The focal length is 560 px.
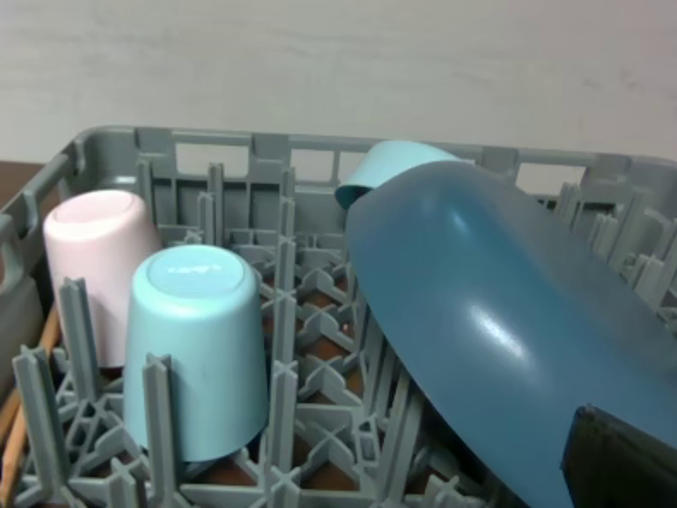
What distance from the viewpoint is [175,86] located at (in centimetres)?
56.4

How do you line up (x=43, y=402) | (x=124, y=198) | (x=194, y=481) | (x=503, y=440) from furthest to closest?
1. (x=124, y=198)
2. (x=194, y=481)
3. (x=43, y=402)
4. (x=503, y=440)

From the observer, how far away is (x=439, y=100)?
586 mm

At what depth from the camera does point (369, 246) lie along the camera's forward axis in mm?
224

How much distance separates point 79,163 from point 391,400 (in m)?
0.281

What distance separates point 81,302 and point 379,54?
40.3 cm

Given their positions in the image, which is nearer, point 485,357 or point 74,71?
point 485,357

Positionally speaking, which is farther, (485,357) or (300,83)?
(300,83)

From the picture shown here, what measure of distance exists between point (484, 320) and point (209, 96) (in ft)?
1.509

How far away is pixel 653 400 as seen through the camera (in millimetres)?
197

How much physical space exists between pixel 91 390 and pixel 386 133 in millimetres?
414

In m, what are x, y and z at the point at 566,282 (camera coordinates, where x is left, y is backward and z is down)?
(-0.087, -0.222, 0.011)

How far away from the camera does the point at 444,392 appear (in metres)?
0.189

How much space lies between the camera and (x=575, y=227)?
0.496 metres

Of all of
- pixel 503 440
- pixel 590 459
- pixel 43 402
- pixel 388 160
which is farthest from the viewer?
pixel 388 160

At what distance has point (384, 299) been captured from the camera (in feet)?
0.678

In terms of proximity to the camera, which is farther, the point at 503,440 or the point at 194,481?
the point at 194,481

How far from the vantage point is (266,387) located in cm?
27.6

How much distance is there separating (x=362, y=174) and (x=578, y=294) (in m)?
0.196

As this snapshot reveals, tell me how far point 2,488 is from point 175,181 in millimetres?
389

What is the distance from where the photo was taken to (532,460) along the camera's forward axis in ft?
0.601

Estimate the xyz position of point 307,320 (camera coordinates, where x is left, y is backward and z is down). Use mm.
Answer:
(21, -366, 43)

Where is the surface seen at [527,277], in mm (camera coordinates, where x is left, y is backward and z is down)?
(-66, -202, 8)
